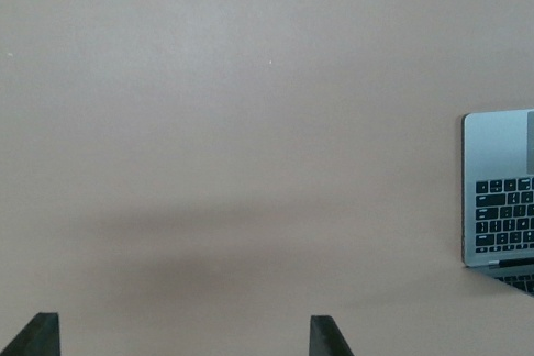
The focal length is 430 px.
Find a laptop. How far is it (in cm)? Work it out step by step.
Pixel: (511, 147)
Edge pixels: (511, 110), (511, 285)
Span in the image = 285 − 110 = 175 px
Physical span ≈ 22.4 cm
Distance from the camera = focal length × physical span / span in the image = 430 × 22.4 / 175 = 55.0 cm
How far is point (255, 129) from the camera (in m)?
0.553
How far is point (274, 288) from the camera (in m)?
0.580
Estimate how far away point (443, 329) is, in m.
0.594
